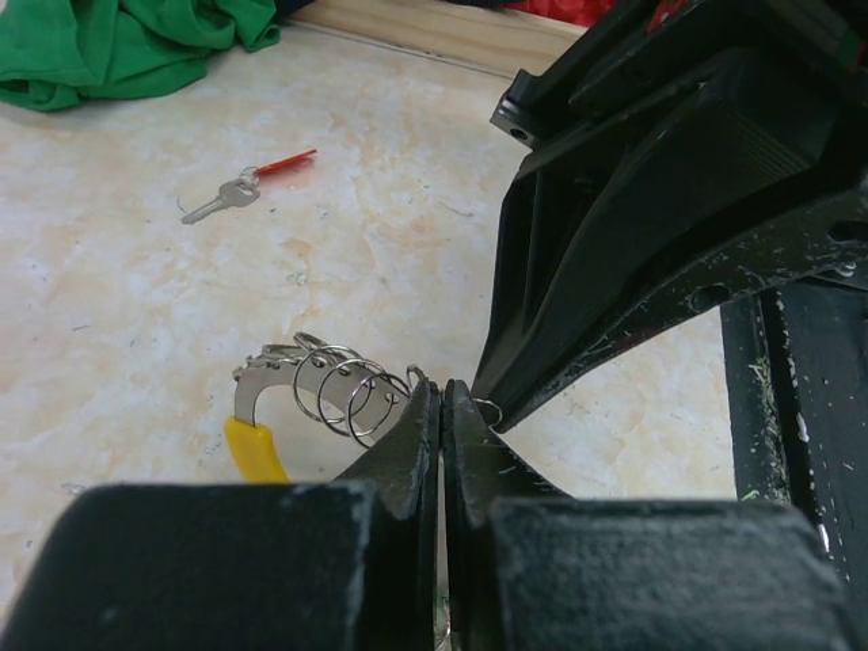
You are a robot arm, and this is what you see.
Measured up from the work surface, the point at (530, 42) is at 0.036 m.
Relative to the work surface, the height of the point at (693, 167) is 0.195 m.
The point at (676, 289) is 0.163 m above the work surface.
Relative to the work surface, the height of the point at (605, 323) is 0.147 m.
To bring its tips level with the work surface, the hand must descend 0.120 m.
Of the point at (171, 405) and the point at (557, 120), the point at (171, 405) is lower.
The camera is 0.251 m above the work surface.
